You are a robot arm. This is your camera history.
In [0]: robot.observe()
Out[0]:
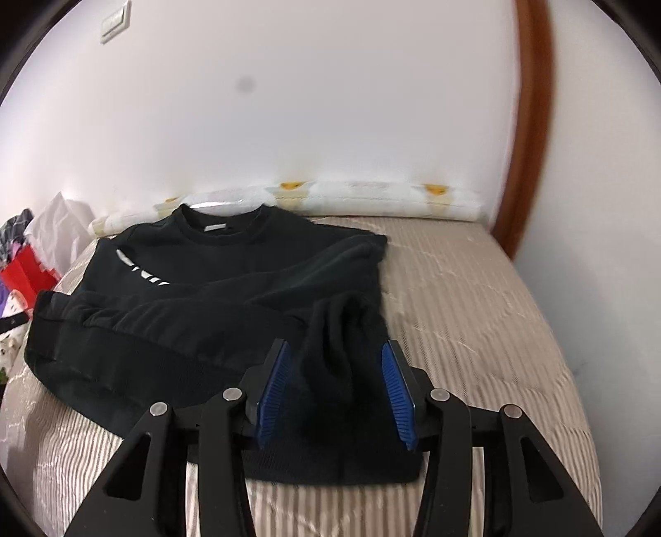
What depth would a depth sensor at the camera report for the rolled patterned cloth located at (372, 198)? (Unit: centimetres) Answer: approx. 40.8 centimeters
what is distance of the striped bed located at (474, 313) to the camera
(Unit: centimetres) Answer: approx. 26.9 centimeters
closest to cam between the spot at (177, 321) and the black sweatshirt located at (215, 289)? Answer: the spot at (177, 321)
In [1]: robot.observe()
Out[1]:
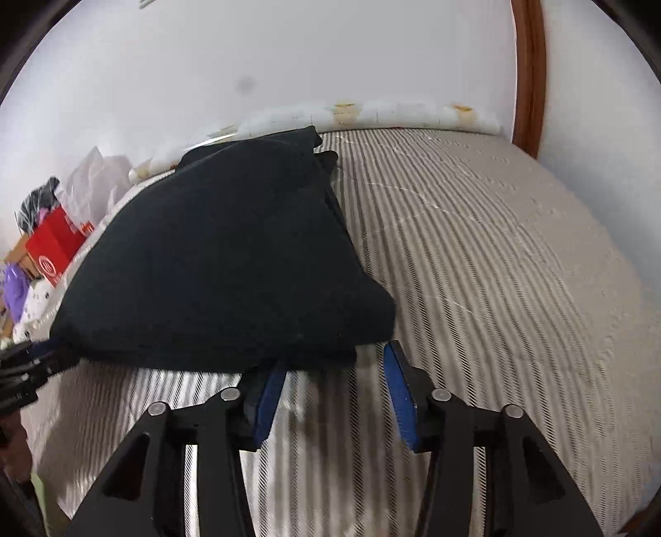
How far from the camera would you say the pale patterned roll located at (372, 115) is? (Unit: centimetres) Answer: approx. 40.8 centimeters
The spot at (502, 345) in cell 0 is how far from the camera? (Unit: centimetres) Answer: approx. 23.3 centimeters
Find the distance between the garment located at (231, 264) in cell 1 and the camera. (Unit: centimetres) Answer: approx. 12.9 centimeters
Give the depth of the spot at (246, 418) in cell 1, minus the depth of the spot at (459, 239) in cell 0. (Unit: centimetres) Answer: -31.4 centimeters
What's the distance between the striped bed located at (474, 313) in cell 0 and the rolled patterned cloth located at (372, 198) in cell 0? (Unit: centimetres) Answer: approx. 24.9 centimeters
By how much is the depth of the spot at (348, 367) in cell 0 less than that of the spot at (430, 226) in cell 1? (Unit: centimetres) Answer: 5.6 centimeters
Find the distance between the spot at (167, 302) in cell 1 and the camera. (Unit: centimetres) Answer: approx. 11.7 centimeters
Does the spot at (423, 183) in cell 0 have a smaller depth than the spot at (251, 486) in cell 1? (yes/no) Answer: no
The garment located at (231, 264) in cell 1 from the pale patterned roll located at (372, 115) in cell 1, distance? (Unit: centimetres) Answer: approx. 43.6 centimeters
